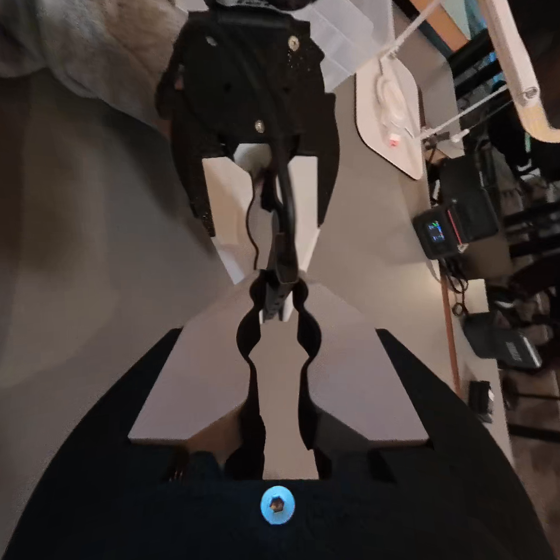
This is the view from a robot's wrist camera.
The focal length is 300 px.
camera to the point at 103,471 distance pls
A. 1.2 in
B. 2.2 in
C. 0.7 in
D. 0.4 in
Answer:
B
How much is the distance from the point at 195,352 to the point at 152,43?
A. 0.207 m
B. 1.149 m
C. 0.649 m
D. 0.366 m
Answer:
A
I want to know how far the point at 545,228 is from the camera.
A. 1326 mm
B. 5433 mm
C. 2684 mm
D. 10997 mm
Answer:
A
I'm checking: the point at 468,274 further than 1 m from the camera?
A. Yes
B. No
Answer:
B
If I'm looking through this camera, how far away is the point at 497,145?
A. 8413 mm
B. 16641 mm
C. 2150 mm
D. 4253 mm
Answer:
C
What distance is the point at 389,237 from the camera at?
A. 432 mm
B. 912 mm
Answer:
A
